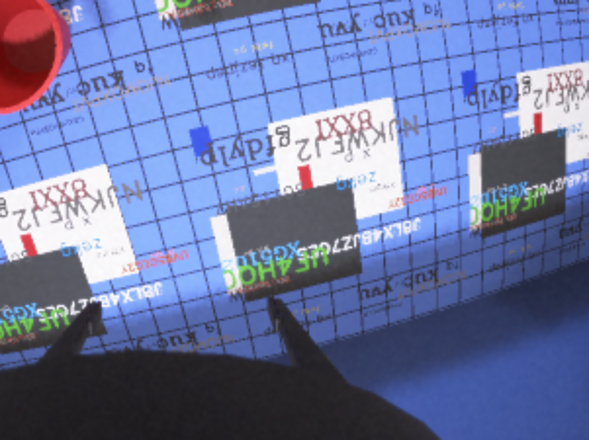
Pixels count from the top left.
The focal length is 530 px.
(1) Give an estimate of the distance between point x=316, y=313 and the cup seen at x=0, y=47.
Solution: about 299 mm
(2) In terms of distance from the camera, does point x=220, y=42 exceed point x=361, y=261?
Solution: no
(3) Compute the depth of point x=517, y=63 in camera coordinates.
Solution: about 374 mm
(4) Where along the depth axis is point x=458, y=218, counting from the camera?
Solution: about 410 mm
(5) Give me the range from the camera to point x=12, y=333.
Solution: about 357 mm
